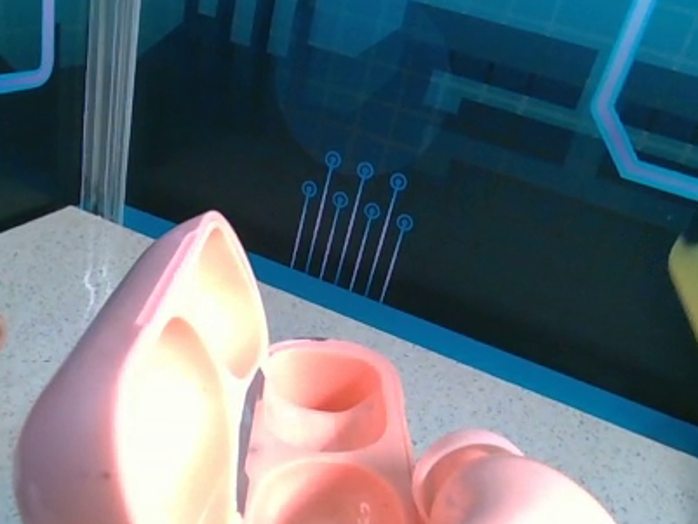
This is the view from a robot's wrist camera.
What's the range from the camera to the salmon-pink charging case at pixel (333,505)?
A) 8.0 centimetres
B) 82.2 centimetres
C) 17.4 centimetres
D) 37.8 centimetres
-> A
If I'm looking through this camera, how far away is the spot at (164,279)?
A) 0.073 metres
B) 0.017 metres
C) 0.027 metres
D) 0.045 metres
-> A
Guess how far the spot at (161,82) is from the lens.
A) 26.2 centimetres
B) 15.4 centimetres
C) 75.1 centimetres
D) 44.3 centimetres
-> C
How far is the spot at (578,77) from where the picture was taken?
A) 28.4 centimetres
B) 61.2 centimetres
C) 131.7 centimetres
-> B
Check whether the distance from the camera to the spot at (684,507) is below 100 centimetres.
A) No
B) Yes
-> B
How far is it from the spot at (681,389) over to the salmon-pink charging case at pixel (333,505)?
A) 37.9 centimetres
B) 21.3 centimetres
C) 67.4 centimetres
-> C
